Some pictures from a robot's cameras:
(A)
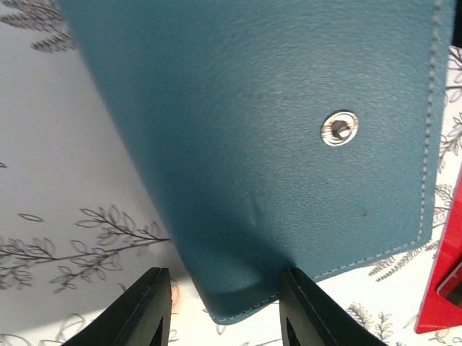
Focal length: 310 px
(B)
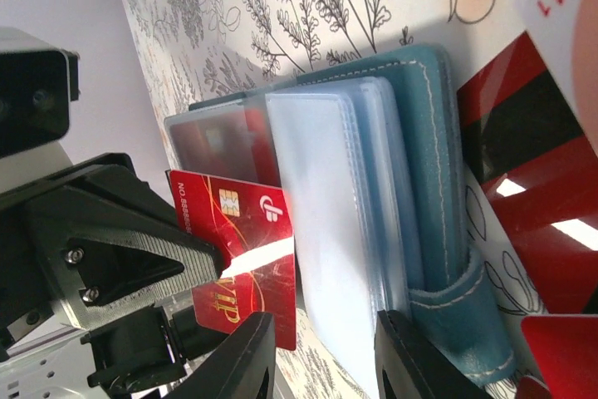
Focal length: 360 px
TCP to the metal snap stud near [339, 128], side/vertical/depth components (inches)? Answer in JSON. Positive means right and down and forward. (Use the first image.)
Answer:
{"right_in": 1.1, "down_in": -1.9, "forward_in": 0.2}
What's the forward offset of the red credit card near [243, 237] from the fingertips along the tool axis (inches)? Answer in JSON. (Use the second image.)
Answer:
{"answer_in": 2.1}
